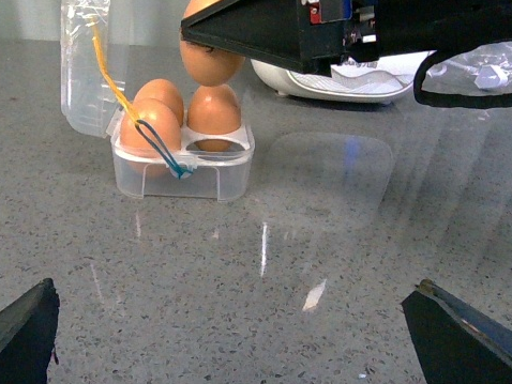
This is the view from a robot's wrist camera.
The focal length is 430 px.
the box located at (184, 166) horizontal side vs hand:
left
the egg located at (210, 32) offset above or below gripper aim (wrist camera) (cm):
up 3.4
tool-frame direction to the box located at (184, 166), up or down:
down
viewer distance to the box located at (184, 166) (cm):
27.9
